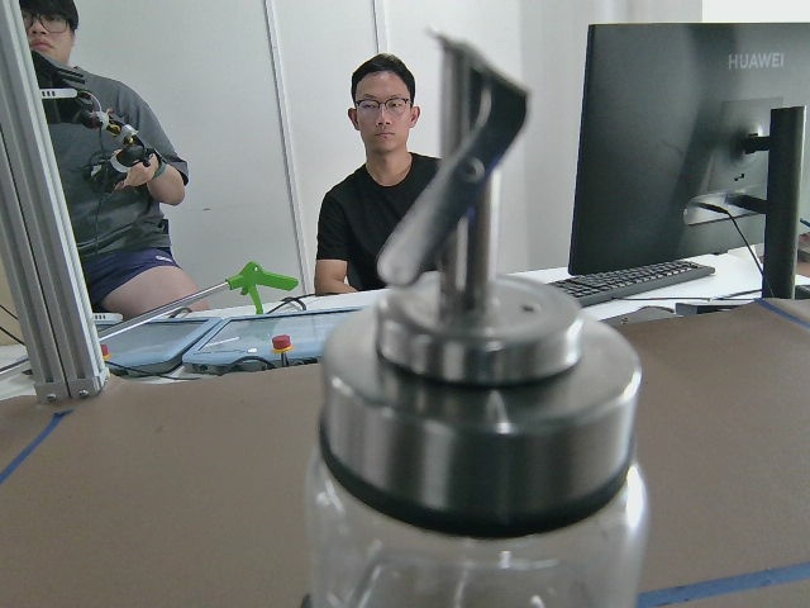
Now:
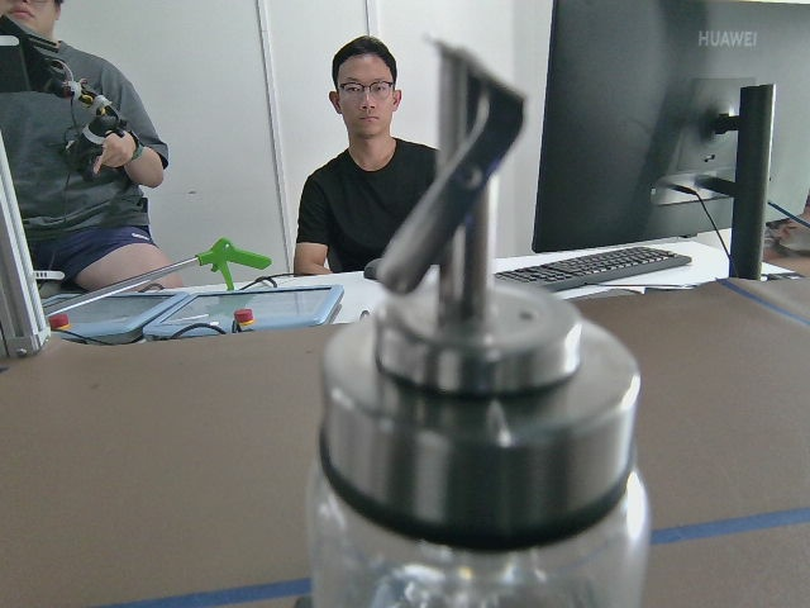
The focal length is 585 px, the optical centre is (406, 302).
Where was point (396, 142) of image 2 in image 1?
[412, 157]
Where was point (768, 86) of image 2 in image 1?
[799, 108]
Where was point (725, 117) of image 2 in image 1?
[755, 137]
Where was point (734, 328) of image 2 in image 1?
[781, 353]
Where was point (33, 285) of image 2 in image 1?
[93, 328]
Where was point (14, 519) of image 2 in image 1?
[118, 574]
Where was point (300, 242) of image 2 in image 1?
[320, 259]
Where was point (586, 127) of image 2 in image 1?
[620, 152]
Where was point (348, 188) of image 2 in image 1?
[367, 204]
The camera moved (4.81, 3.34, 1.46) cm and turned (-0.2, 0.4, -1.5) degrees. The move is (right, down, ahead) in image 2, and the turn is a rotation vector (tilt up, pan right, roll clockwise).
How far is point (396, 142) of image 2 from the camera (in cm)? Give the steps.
Same point in image 1: (412, 157)
Lens distortion: small
Corrected for the turn = (412, 157) rotated by (0.2, -0.4, 1.5) degrees = (412, 155)
Parallax in x = 412 - 396 = 16 px
Pixels from centre = 412 - 406 = 6 px
Depth = (focal length × move right - pixels from centre × move ahead) / parallax = (585 × 4.81 - 6 × 1.46) / 16 = (2813.85 - 8.76) / 16 = 2805.09 / 16 = 175.3 cm
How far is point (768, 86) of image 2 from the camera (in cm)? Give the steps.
Same point in image 1: (799, 108)
Lens distortion: small
Corrected for the turn = (799, 108) rotated by (0.2, -0.4, 1.5) degrees = (798, 117)
Parallax in y = 117 - 86 = 31 px
Pixels from centre = 117 - 302 = -185 px
Depth = (focal length × move down - pixels from centre × move ahead) / parallax = (585 × 3.34 - (-185) × 1.46) / 31 = (1953.9 - (-270.1)) / 31 = 2224 / 31 = 71.7 cm
